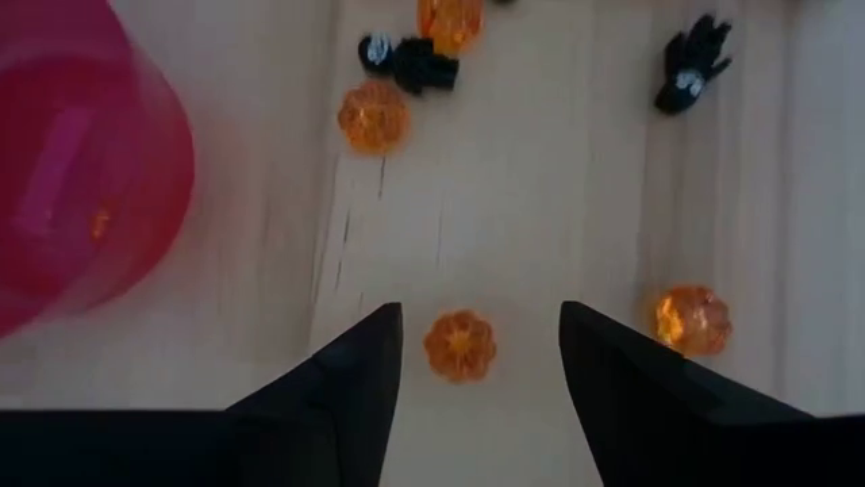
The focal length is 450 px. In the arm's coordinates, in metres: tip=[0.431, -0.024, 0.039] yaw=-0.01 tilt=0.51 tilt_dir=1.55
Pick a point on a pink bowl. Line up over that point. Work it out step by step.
Pink bowl: pixel (75, 176)
Spot straight below the gripper: (467, 318)
Offset right in the image ≈ -0.136 m
Offset up in the image ≈ 0.049 m
Image right, in the arm's axes = (cos(yaw), sin(yaw)) = (cos(-0.01), sin(-0.01)) = (1.000, -0.010)
Image up, in the arm's axes = (-sin(yaw), cos(yaw)) = (0.010, 1.000)
Move = offset right * image right + offset up * image up = -0.136 * (1.000, -0.010) + 0.049 * (0.010, 1.000) = (-0.136, 0.050) m
Target = tip + move = (0.431, -0.024) + (-0.136, 0.050) = (0.295, 0.026) m
Distance to move = sqrt((-0.136)^2 + 0.050^2) = 0.145 m
Lined up to begin with (within 0.02 m)? 0.145 >= 0.02, so no
